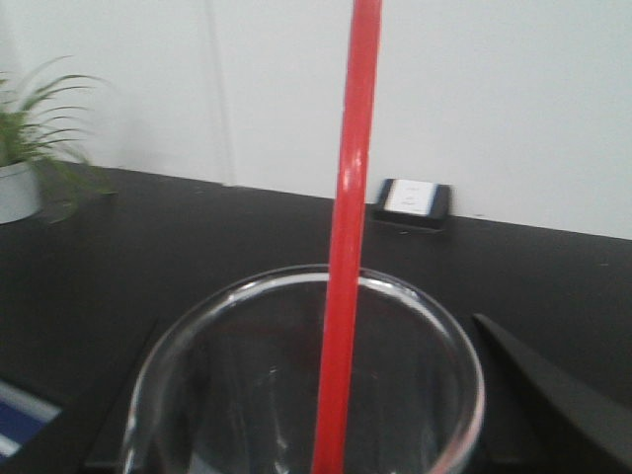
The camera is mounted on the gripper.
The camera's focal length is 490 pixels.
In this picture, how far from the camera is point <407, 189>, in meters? 1.024 meters, roughly.
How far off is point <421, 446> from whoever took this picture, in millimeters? Somewhere near 106 millimeters.
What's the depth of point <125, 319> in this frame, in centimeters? That's 73.4 centimeters.
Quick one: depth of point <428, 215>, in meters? The depth is 0.972 meters.
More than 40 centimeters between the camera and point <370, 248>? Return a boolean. True
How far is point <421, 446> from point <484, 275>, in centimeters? The distance is about 74.2 centimeters.
